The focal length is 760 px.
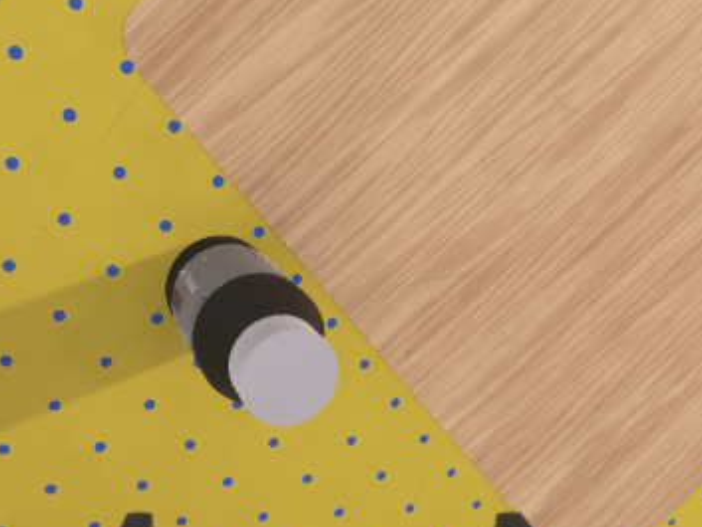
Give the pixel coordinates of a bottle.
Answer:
(251, 331)

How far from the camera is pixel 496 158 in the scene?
0.330 metres

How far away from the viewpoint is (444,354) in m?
0.347

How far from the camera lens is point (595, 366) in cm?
38.3

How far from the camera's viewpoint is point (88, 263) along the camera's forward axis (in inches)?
10.81

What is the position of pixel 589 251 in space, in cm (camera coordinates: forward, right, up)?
(36.2, 10.8, 0.5)

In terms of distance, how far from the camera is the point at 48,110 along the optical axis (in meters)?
0.256

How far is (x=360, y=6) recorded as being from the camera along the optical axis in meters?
0.290

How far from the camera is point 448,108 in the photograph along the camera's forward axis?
12.41 inches

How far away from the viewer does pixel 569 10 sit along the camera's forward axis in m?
0.325
